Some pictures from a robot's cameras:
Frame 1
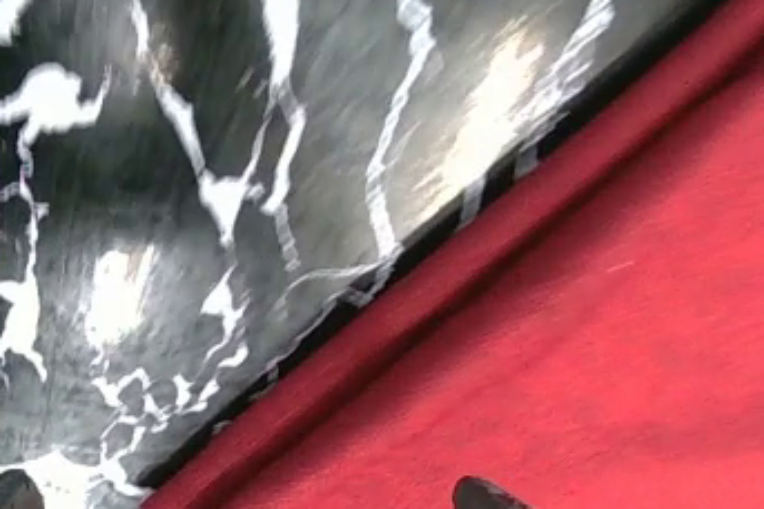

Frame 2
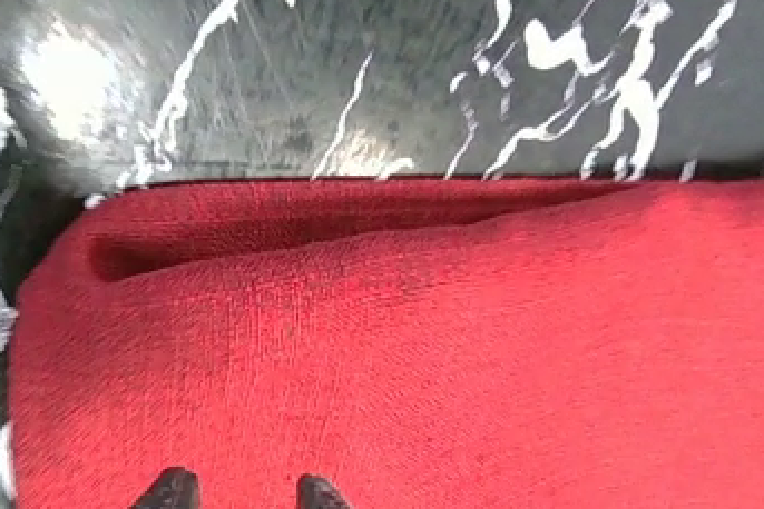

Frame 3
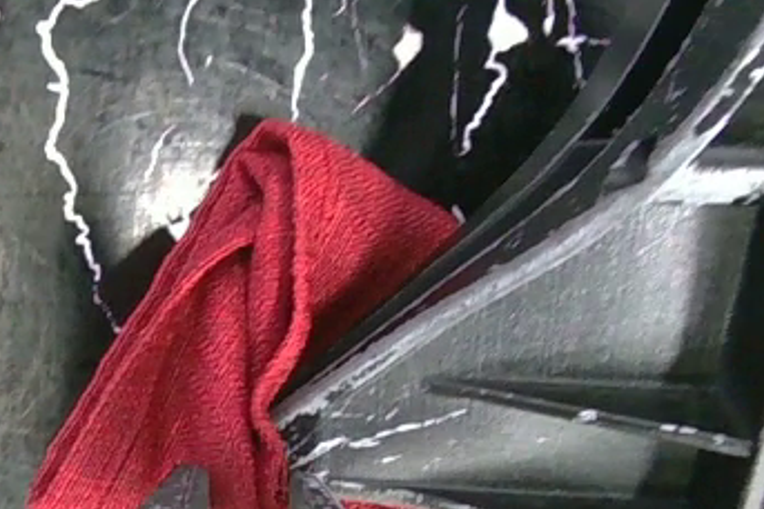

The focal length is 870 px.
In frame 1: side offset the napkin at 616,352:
81mm to the right.
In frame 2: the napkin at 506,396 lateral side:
Right.
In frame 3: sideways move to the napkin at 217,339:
7mm to the left.
